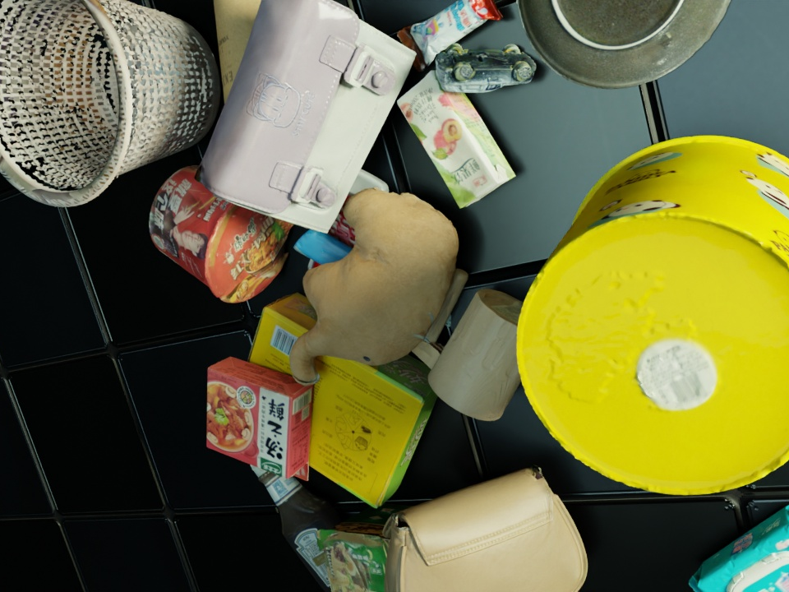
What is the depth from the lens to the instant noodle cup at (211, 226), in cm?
82.8
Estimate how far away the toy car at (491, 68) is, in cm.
67.5
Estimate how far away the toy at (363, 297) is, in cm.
75.3
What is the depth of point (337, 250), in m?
0.791
